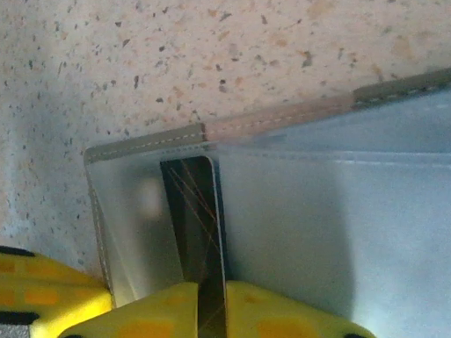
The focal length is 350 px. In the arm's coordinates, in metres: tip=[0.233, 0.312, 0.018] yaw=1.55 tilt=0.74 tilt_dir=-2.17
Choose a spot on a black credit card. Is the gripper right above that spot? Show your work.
Black credit card: pixel (196, 212)
Spot straight below the gripper: (216, 295)
Error right in the picture ≈ -0.008 m
Error up in the picture ≈ 0.022 m
Picture right, in the arm's axes = (cos(yaw), sin(yaw)) = (cos(1.55), sin(1.55)) = (0.021, 1.000)
Picture up, in the arm's axes = (-sin(yaw), cos(yaw)) = (-1.000, 0.021)
Move = error right * picture right + error up * picture up = -0.008 * (0.021, 1.000) + 0.022 * (-1.000, 0.021) = (-0.022, -0.008) m
Target = tip + move = (0.233, 0.312) + (-0.022, -0.008) = (0.211, 0.304) m
Distance to move = sqrt((-0.022)^2 + (-0.008)^2) = 0.023 m
Lined up (within 0.02 m)? 0.023 >= 0.02, so no
